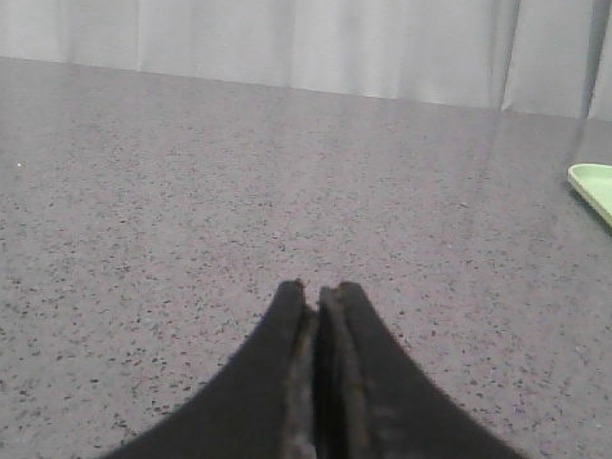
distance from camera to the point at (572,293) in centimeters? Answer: 34.8 cm
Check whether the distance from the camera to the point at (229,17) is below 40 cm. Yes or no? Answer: no
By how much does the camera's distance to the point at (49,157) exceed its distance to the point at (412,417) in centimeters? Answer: 38.7 cm
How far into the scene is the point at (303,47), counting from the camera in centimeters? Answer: 73.3 cm
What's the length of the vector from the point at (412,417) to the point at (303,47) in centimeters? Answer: 69.9 cm
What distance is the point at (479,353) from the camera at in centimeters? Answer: 28.9 cm
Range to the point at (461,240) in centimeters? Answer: 39.8 cm
